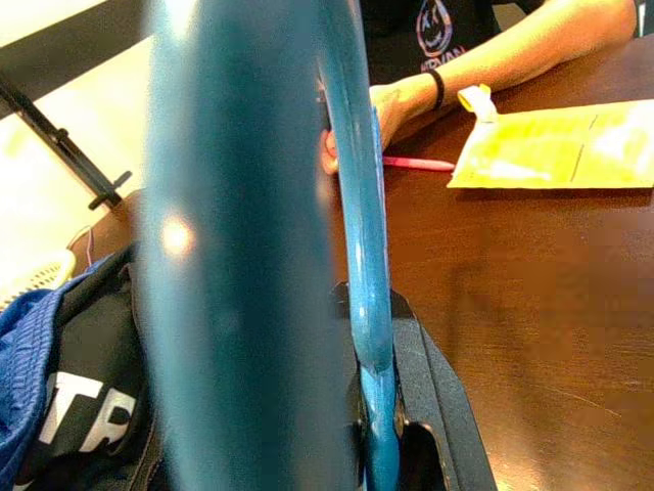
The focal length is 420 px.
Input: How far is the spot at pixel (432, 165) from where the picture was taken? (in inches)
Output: 16.1 inches
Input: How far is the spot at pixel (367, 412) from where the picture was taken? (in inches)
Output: 2.7 inches
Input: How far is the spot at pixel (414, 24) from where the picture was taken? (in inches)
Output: 24.1 inches
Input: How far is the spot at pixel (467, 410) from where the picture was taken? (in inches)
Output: 2.6 inches
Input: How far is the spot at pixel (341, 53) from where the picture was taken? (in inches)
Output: 2.4 inches
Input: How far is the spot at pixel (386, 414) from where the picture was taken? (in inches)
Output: 2.6 inches
